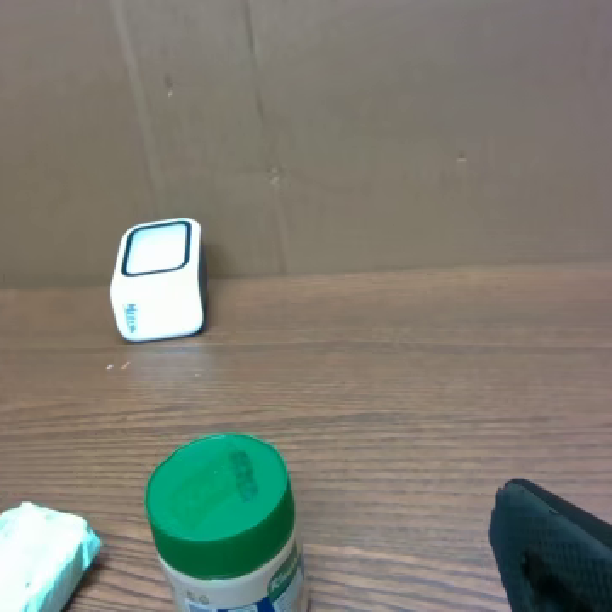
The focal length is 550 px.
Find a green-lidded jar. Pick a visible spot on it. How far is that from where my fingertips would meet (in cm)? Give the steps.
Where the fingertips would meet: at (230, 506), depth ≈ 9.5 cm
Green-lidded jar: at (220, 492), depth ≈ 24.1 cm
Forward = object depth - fingertip depth = 24.1 - 9.5 = 14.6 cm
Right of the fingertips ≈ -0.5 cm
Down from the fingertips ≈ 4.8 cm
Straight-line distance = √(forward² + right² + down²) = √(14.6² + (-0.5)² + 4.8²) = 15.4 cm
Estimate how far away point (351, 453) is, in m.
0.37
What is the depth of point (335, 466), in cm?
35.7
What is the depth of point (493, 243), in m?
0.56
